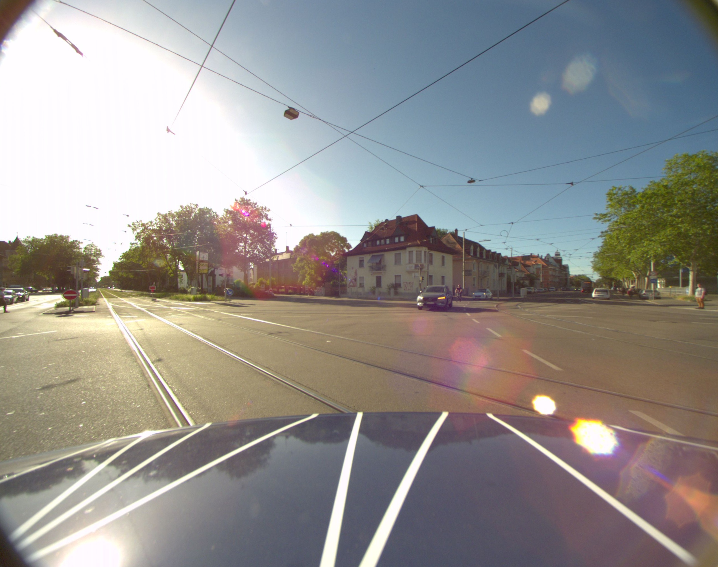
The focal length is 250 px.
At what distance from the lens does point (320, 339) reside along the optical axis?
26.3 feet

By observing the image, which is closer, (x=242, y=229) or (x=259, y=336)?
(x=259, y=336)

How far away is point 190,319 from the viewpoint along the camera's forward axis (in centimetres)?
1280

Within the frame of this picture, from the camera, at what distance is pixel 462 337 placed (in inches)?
322

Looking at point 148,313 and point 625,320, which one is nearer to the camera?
point 625,320

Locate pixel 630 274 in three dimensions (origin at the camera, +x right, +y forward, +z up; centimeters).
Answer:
(6282, 5854, 269)

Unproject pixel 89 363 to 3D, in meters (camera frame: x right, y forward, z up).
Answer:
(-5.97, 5.55, -1.70)

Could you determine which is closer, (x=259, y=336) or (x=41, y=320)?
(x=259, y=336)

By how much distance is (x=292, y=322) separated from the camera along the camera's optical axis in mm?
11701

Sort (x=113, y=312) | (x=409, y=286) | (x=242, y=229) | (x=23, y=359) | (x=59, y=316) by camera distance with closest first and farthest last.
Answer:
(x=23, y=359)
(x=59, y=316)
(x=113, y=312)
(x=409, y=286)
(x=242, y=229)

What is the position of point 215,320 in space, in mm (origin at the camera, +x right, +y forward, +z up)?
(-7153, 12475, -1692)

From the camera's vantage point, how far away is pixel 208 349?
6792mm

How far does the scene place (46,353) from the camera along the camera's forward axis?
6.38 m

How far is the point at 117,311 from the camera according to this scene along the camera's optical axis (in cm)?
1705

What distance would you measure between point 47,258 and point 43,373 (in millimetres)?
118885

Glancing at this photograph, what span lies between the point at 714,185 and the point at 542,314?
3351cm

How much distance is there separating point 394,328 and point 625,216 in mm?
42460

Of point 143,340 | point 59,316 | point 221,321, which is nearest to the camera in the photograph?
point 143,340

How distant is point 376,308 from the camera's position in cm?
2047

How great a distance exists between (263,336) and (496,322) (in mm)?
10397

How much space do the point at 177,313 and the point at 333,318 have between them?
33.8 feet

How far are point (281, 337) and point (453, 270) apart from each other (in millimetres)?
47943

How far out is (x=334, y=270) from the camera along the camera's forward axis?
49022mm
